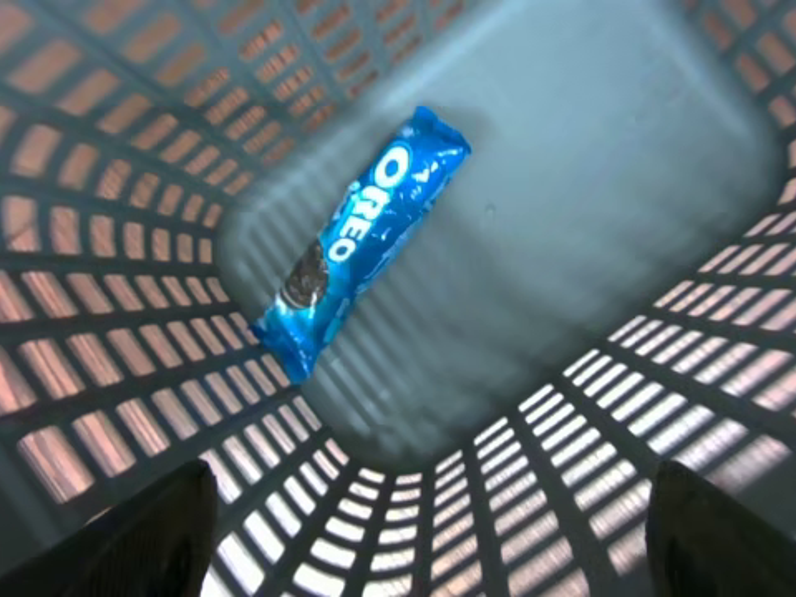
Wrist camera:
What is the lateral distance, with direction, from the gripper tips to the basket @ (664, 296)?
0.154 m to the right.

What is the lateral distance, with direction, from the gripper tips to the blue Oreo pack @ (392, 196)?
0.021 m to the left.

Checking: how far is the blue Oreo pack @ (392, 196) from my camera right now?
0.345 m.

